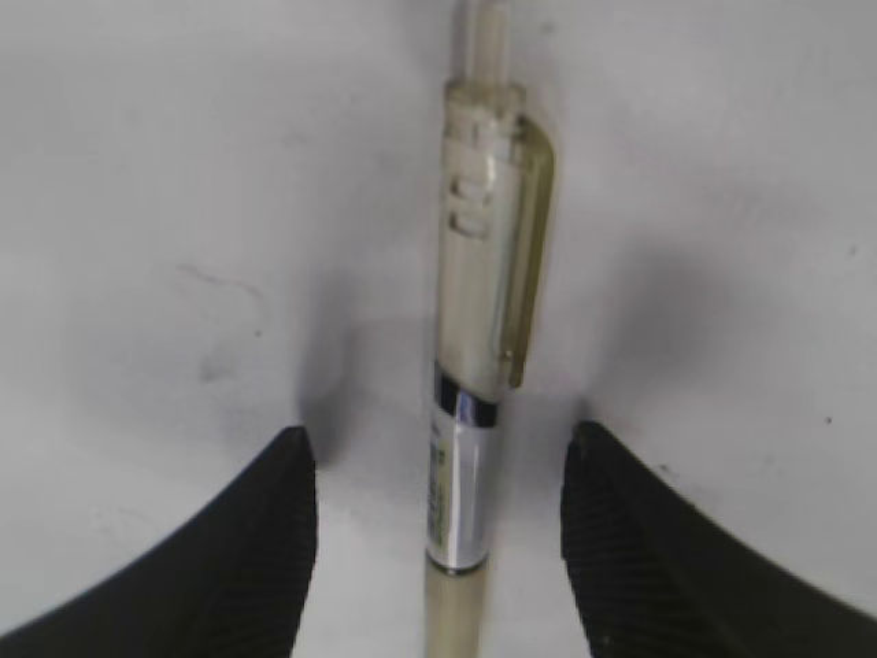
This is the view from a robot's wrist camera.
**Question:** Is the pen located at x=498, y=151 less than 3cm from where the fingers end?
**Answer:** No

